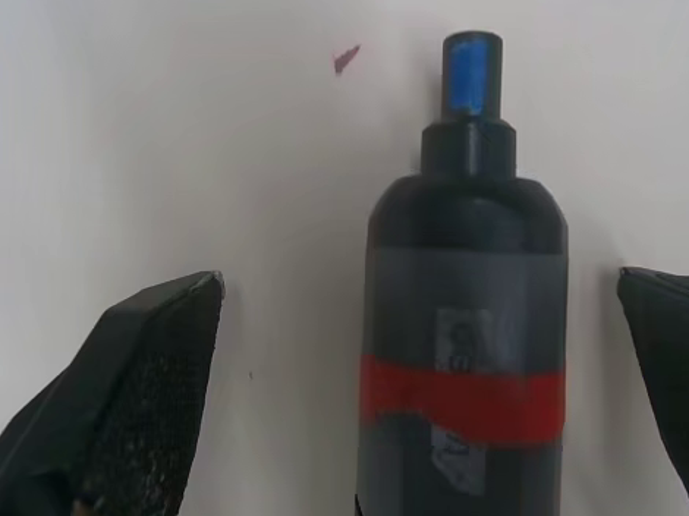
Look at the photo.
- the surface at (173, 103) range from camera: 11.1 cm.
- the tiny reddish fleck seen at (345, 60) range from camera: 10.7 cm.
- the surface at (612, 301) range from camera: 10.1 cm.
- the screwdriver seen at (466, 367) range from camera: 8.1 cm.
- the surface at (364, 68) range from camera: 10.6 cm.
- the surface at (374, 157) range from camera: 10.6 cm.
